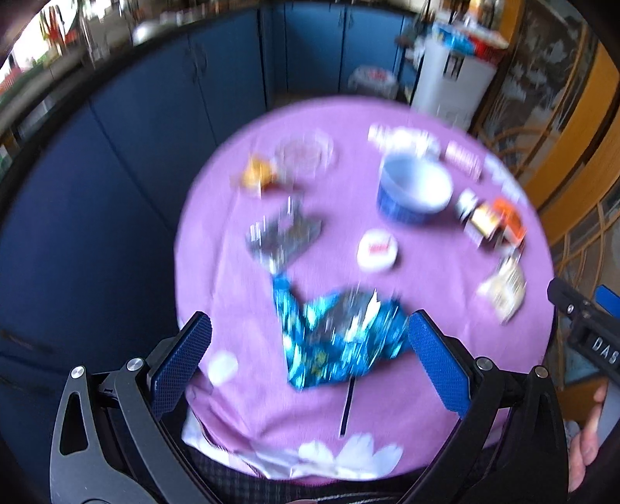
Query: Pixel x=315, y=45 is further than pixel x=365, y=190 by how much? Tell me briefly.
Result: It's 84.9 centimetres deeper.
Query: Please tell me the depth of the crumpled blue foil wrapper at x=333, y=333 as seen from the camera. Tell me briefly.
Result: Around 18.9 centimetres.
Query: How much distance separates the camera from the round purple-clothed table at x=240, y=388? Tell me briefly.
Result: The round purple-clothed table at x=240, y=388 sits about 17.7 centimetres away.
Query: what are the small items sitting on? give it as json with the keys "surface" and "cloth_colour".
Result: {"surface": "table", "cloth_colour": "purple"}
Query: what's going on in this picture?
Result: a gripper with blue pads is held over a table with a purple cloth, which has a crumpled shiny wrapper, a bowl and various small items scattered on it, in what looks like a kitchen.
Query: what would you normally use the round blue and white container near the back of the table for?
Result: holding food or small things
